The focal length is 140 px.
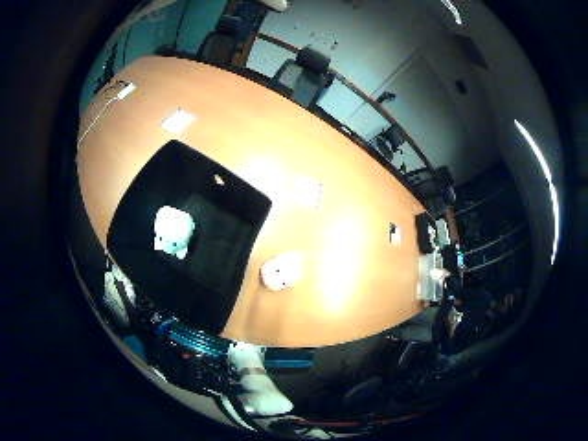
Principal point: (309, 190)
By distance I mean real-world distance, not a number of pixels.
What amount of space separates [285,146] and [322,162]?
247 mm

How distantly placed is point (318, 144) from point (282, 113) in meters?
0.34

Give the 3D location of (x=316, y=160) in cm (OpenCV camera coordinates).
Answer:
(3.5, -16.3, 83.0)

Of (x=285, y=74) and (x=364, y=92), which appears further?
(x=364, y=92)

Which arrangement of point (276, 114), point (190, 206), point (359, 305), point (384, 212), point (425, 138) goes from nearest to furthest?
point (190, 206), point (359, 305), point (276, 114), point (384, 212), point (425, 138)

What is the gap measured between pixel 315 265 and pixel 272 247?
7.91 inches

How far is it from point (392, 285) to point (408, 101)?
113.83 inches

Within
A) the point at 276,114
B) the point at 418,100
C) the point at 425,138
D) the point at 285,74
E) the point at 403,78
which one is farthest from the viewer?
the point at 425,138

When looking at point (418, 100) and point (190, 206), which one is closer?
point (190, 206)

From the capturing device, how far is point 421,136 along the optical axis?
234.2 centimetres

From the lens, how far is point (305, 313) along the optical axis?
0.42 m

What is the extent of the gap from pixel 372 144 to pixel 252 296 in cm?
327.7

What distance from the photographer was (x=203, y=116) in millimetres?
562

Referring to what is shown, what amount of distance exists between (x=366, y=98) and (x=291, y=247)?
276.7 centimetres

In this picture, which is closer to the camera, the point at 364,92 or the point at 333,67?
the point at 333,67

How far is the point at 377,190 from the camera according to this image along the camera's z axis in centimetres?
105.1

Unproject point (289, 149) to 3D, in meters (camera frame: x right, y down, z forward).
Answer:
(-0.123, -0.213, 0.757)

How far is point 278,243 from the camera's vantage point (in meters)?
0.51

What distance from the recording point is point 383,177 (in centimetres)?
121.0

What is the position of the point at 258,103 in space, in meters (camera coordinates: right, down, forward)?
(-0.359, -0.566, 0.805)

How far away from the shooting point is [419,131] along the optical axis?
2.28 meters

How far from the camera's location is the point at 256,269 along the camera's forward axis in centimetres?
42.7

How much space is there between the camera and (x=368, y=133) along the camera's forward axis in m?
2.73
